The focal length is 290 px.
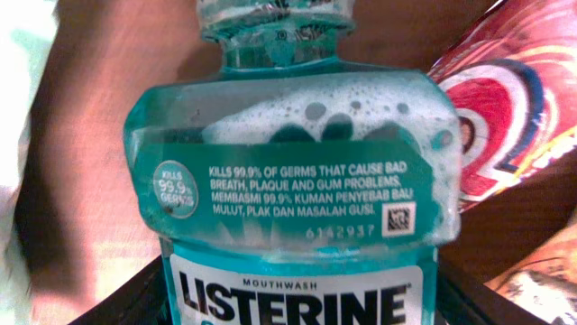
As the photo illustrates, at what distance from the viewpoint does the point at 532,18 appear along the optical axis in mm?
67

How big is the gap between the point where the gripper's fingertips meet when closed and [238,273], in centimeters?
4.3

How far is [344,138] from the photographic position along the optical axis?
0.05m

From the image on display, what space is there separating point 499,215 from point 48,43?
0.15 m

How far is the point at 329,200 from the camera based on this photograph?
4.9cm

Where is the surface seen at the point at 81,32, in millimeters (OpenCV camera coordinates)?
(-60, -37, 85)

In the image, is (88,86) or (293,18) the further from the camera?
(88,86)

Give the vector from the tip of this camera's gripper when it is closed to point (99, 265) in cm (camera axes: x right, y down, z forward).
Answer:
(-6.4, 0.1, 0.5)

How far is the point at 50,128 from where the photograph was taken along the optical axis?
9.0 cm

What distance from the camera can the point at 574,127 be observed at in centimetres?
6.5

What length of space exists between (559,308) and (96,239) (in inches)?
5.67

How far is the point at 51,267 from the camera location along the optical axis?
100 millimetres

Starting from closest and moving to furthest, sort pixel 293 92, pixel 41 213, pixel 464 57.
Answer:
pixel 293 92
pixel 464 57
pixel 41 213

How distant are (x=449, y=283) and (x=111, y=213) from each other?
0.326 feet

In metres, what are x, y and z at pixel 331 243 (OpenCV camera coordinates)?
(0.008, 0.014, 0.051)

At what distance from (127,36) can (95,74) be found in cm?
1.5

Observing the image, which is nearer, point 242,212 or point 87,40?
point 242,212

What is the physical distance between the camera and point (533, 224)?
10.0cm

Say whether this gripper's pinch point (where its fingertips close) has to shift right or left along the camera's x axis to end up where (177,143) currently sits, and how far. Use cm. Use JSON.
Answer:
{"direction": "left", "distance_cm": 1.9}

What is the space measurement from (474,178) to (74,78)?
0.12 meters

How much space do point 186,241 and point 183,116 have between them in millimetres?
24

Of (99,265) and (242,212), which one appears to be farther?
(99,265)

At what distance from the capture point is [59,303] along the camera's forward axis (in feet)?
0.34

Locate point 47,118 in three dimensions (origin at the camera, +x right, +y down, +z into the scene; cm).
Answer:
(-7.4, -1.3, 8.9)

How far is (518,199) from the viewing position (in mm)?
98

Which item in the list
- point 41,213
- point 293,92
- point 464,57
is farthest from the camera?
point 41,213
